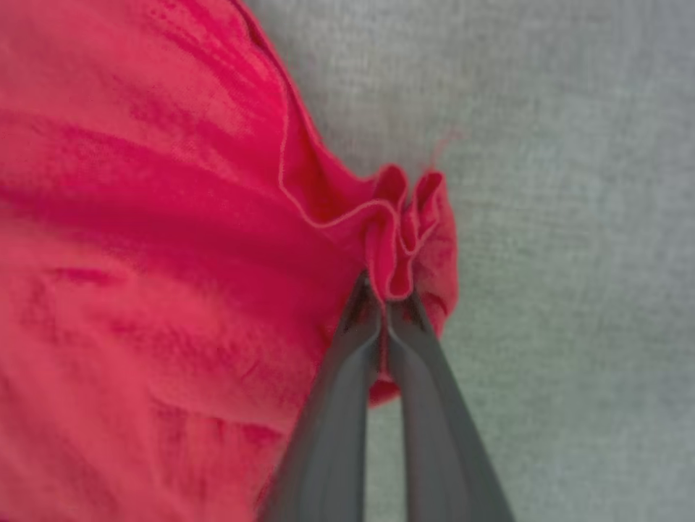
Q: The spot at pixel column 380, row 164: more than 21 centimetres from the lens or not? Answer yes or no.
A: No.
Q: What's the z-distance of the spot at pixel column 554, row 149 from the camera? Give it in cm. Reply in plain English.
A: The spot at pixel column 554, row 149 sits about 9.3 centimetres away.
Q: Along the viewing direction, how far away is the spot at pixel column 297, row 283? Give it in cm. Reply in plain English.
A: Depth: 10.5 centimetres.
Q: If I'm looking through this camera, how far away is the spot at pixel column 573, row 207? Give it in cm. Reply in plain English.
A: I'd say 9.7 centimetres.
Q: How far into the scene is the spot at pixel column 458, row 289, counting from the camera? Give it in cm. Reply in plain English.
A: Estimated at 10.3 centimetres.
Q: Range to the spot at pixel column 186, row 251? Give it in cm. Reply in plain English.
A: Approximately 10.7 centimetres.
